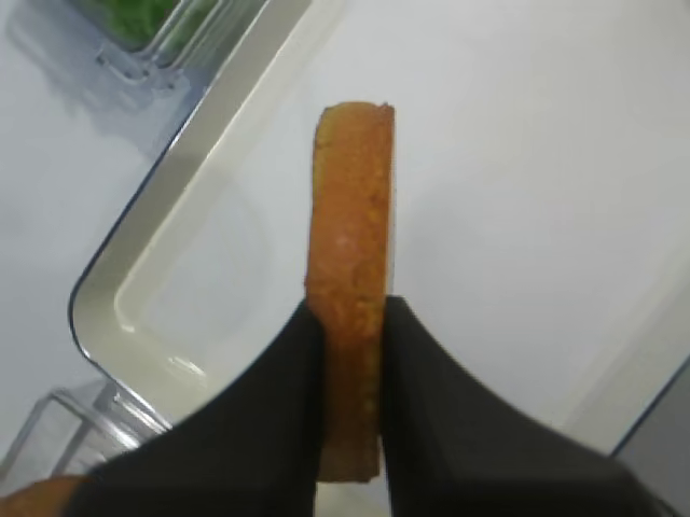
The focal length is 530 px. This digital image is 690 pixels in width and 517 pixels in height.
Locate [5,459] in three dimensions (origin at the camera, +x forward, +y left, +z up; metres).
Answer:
(0.312, 0.200, -0.133)

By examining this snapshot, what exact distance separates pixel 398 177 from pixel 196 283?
123mm

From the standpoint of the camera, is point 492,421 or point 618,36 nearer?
point 492,421

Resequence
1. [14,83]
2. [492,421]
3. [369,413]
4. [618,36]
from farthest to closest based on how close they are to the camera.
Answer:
1. [14,83]
2. [618,36]
3. [369,413]
4. [492,421]

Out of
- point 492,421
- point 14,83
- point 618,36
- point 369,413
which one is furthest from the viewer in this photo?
point 14,83

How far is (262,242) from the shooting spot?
0.283 metres

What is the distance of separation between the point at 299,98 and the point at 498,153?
0.348 feet

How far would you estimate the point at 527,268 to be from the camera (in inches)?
10.43

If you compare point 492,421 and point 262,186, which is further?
point 262,186

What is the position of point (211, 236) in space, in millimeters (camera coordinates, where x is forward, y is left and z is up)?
(286, 73, -1)

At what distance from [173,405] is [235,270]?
0.252 feet

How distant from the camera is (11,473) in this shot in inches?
12.28

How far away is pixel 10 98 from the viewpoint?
0.988 ft

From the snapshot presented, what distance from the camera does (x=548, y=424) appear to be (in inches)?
10.49

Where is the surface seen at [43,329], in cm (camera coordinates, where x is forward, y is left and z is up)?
(30.4, 17.2, -5.4)

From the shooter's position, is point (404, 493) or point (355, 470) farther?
point (355, 470)

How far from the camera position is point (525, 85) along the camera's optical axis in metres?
0.262

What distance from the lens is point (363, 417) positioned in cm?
10.7

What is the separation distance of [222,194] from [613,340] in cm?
21.2

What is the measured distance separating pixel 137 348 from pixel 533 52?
0.844 ft

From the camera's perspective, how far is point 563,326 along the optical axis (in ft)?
0.865

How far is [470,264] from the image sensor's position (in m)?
0.269

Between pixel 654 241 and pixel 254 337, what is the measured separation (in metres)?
0.206
